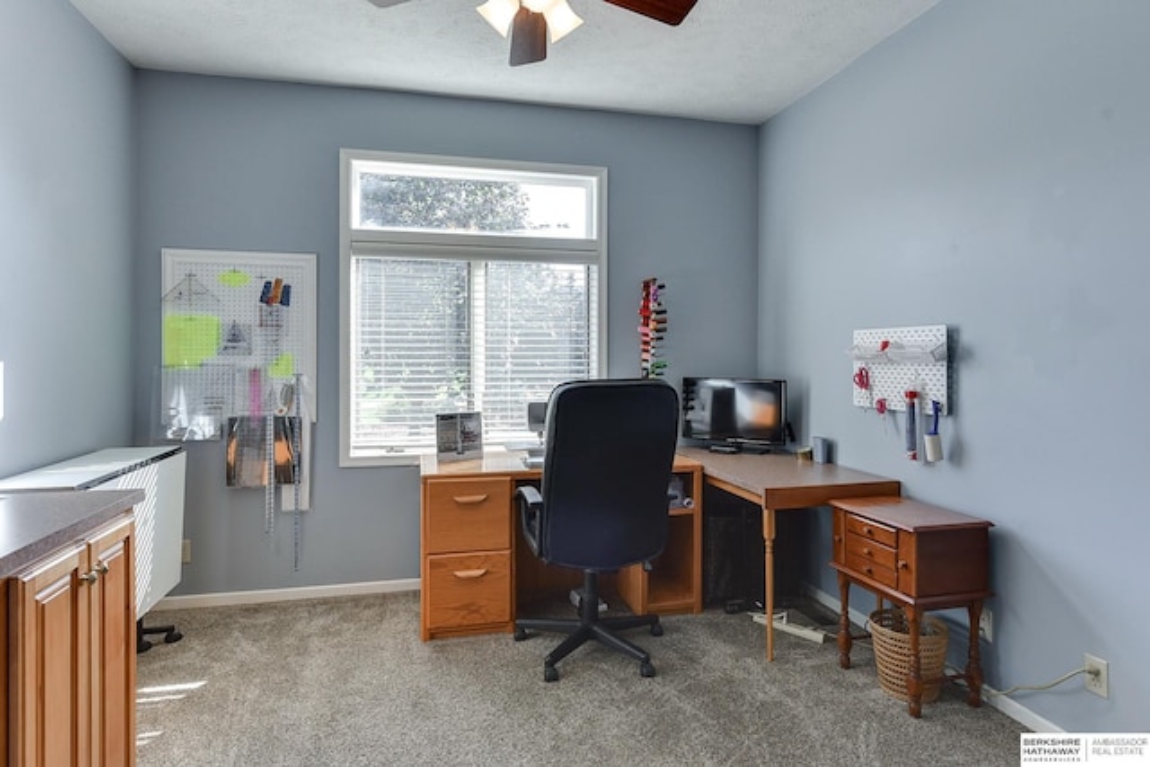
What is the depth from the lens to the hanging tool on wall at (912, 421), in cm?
252.9
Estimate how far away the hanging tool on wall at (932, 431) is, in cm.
243.6
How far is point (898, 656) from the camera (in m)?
2.291
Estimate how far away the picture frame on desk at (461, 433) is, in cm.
316.0
